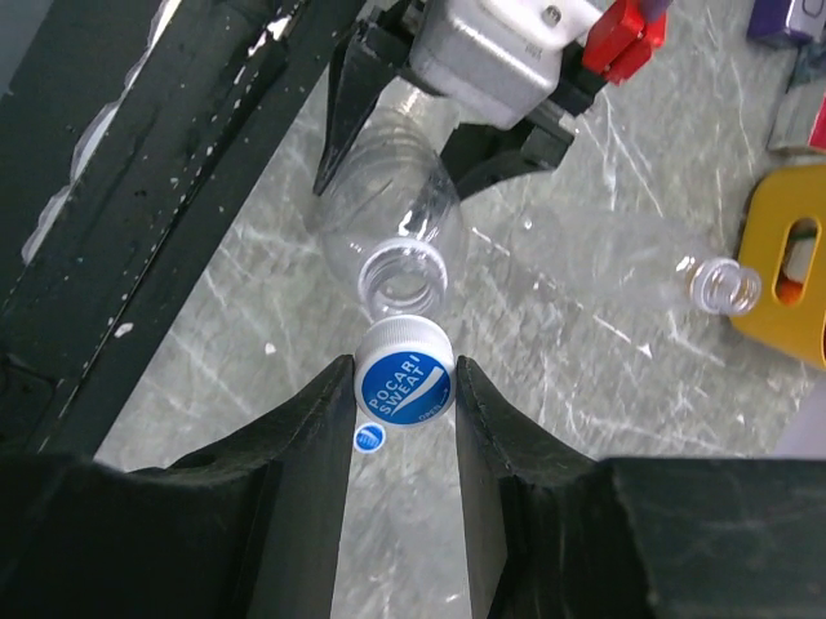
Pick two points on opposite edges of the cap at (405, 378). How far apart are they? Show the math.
Real span ≈ 3.2 cm
Endpoints: (405, 316), (405, 426)
Span in pixels = 426 − 316 = 110 px
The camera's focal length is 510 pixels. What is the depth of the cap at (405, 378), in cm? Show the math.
Distance = focal length × real span ÷ span in pixels = 510 × 3.2 ÷ 110 = 14.8 cm
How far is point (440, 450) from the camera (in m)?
0.48
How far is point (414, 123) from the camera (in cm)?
39.8
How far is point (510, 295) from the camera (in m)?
0.47
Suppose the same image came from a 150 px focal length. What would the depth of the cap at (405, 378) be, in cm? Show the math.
Distance = focal length × real span ÷ span in pixels = 150 × 3.2 ÷ 110 = 4.4 cm
